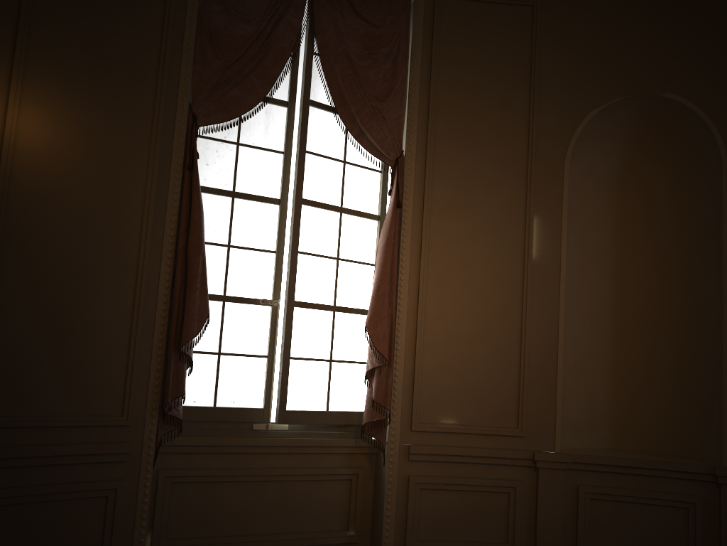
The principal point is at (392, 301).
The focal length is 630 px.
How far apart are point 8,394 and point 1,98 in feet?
4.32

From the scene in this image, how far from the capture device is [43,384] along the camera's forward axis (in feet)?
9.49

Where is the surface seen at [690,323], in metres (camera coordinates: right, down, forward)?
(1.91, 0.14, 4.03)

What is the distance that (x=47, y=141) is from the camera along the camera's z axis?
2.94 metres

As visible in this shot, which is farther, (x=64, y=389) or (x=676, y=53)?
(x=676, y=53)

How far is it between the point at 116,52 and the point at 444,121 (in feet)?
6.29

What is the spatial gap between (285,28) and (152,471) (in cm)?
264

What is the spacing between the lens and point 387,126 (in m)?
3.93

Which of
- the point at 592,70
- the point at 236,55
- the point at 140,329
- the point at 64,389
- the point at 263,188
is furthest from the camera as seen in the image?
the point at 592,70

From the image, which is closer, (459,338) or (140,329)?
(140,329)

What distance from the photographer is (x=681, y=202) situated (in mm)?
4175

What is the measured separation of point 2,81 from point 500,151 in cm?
272

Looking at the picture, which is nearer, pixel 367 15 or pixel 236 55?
pixel 236 55

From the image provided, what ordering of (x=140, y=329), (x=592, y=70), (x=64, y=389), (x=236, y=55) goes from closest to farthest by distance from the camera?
(x=64, y=389)
(x=140, y=329)
(x=236, y=55)
(x=592, y=70)

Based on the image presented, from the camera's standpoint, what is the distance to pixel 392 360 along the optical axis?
12.2ft

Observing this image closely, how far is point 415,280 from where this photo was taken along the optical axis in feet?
12.7

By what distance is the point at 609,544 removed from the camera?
146 inches

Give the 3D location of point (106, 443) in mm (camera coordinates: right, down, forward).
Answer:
(-1381, 683, 3035)

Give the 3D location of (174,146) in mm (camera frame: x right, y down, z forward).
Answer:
(-1159, -828, 3344)

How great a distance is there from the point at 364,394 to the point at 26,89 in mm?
2415

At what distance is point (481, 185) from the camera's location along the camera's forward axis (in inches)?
157

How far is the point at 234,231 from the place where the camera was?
12.2 feet

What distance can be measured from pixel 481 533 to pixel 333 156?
2.47m
